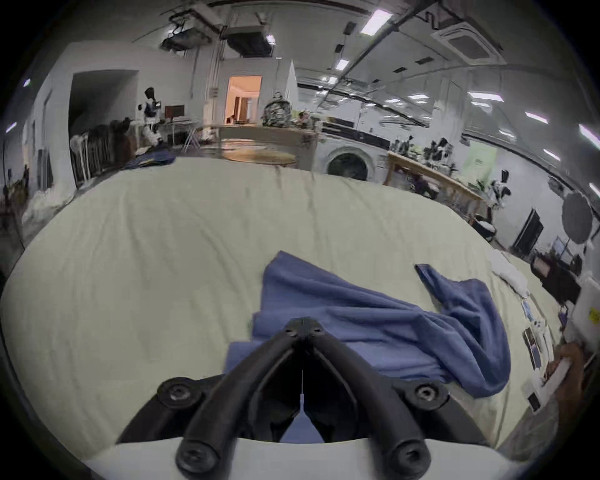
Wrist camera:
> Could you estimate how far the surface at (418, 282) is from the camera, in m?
0.317m
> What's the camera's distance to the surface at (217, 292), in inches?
9.0in
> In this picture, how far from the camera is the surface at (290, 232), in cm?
37.6cm
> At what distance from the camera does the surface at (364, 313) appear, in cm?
20.1cm
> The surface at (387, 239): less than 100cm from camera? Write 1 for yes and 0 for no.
1
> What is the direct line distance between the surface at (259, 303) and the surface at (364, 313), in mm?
139mm
